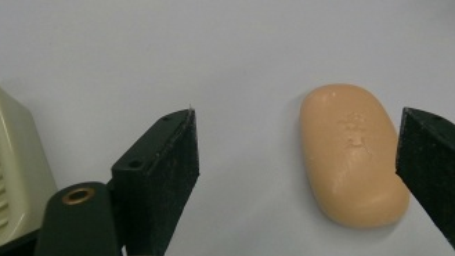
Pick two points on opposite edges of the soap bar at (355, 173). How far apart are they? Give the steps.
Actual size ≈ 8.8 cm
Edges: (337, 84), (366, 228)
Size in pixels = √((366 - 337)² + (228 - 84)²) = 147 px
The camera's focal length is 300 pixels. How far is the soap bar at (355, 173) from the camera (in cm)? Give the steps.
Distance = focal length · actual size / size in pixels = 300 · 8.8 / 147 = 18.0 cm
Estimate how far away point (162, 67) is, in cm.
22.9
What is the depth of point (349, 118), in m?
0.178
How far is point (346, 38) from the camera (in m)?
0.258
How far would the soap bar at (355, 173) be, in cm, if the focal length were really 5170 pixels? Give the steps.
Distance = focal length · actual size / size in pixels = 5170 · 8.8 / 147 = 309.5 cm
